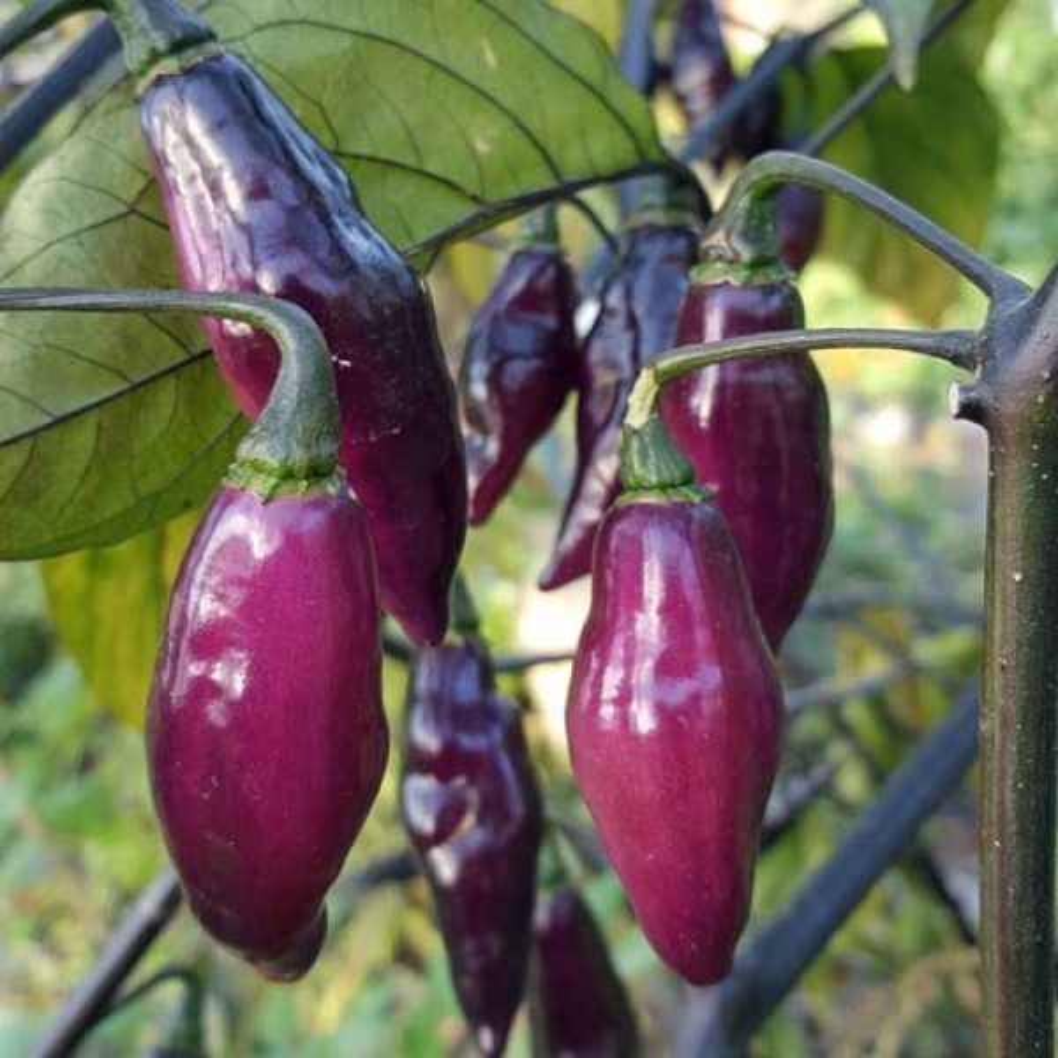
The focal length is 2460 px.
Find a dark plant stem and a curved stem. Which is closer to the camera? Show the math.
Dark plant stem: at (831, 891), depth ≈ 30.1 cm
Curved stem: at (794, 341), depth ≈ 19.0 cm
Depths: 19.0 < 30.1
Closer to the camera: curved stem
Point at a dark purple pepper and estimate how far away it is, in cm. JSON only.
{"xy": [351, 297], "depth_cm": 19.3}
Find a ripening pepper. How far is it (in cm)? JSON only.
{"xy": [274, 681], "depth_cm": 18.2}
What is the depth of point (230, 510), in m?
0.19
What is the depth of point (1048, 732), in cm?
19.0
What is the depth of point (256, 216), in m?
0.19
